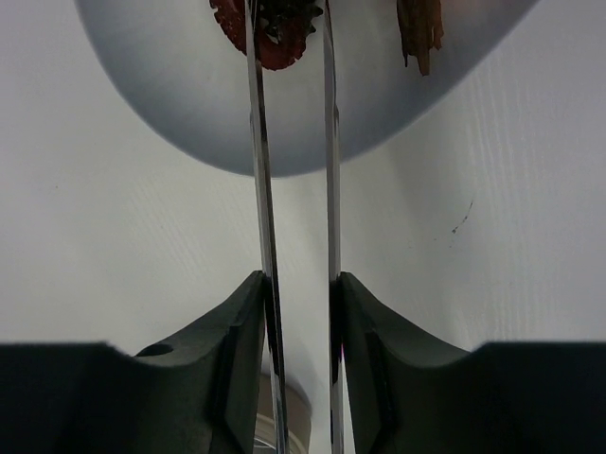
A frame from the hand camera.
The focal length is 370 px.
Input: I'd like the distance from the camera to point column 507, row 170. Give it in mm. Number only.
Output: 204
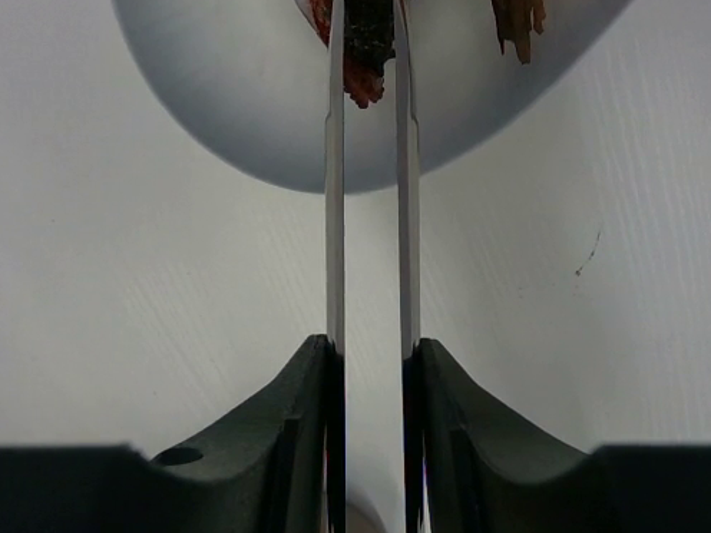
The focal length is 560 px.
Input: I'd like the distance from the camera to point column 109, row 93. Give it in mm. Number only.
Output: 268
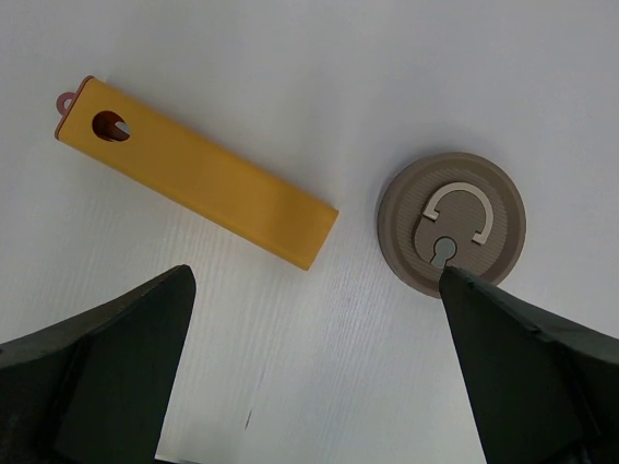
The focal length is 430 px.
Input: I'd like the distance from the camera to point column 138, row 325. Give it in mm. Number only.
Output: 106
